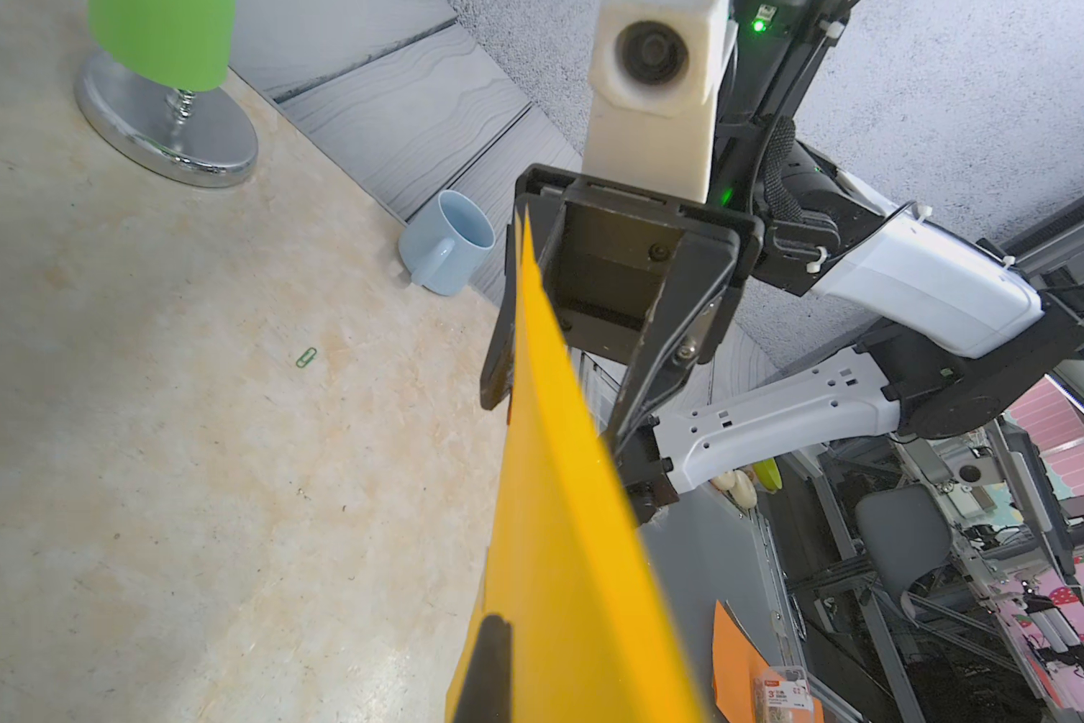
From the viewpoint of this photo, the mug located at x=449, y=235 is 0.564 metres away.
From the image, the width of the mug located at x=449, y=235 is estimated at 0.096 metres.
